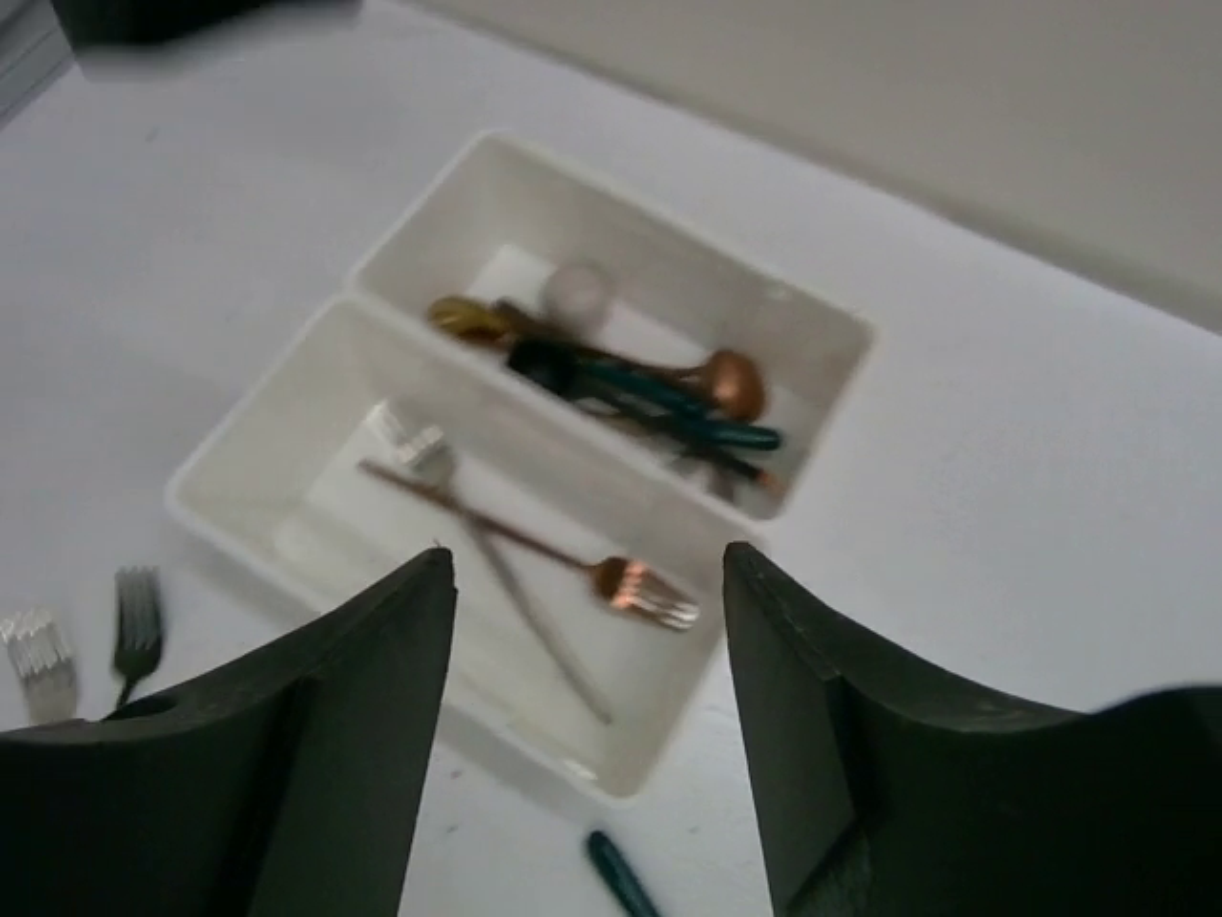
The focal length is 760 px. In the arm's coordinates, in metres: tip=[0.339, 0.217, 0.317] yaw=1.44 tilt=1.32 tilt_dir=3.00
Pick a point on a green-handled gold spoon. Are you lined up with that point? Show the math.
Green-handled gold spoon: at (621, 870)
Going straight down, the gripper lands at: (585, 726)
Offset right in the picture ≈ 0.018 m
Offset up in the picture ≈ -0.069 m
Picture right, in the arm's axes = (cos(yaw), sin(yaw)) = (cos(1.44), sin(1.44)) = (0.130, 0.991)
Picture up, in the arm's axes = (-sin(yaw), cos(yaw)) = (-0.991, 0.130)
Move = offset right · picture right + offset up · picture up = 0.018 · (0.130, 0.991) + (-0.069) · (-0.991, 0.130) = (0.071, 0.009) m
New position = tip + move = (0.339, 0.217) + (0.071, 0.009) = (0.410, 0.226) m
Distance to move = √(0.071² + 0.009²) = 0.072 m
Lined up (within 0.02 m)? 0.072 ≥ 0.02, so no
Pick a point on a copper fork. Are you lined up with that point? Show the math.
Copper fork: at (640, 587)
Going straight down, the gripper lands at: (585, 726)
Offset right in the picture ≈ 0.031 m
Offset up in the picture ≈ 0.075 m
Picture right, in the arm's axes = (cos(yaw), sin(yaw)) = (cos(1.44), sin(1.44)) = (0.130, 0.991)
Picture up, in the arm's axes = (-sin(yaw), cos(yaw)) = (-0.991, 0.130)
Move = offset right · picture right + offset up · picture up = 0.031 · (0.130, 0.991) + 0.075 · (-0.991, 0.130) = (-0.070, 0.040) m
New position = tip + move = (0.339, 0.217) + (-0.070, 0.040) = (0.269, 0.257) m
Distance to move = √((-0.070)² + 0.040²) = 0.081 m
Lined up (within 0.02 m)? 0.081 ≥ 0.02, so no
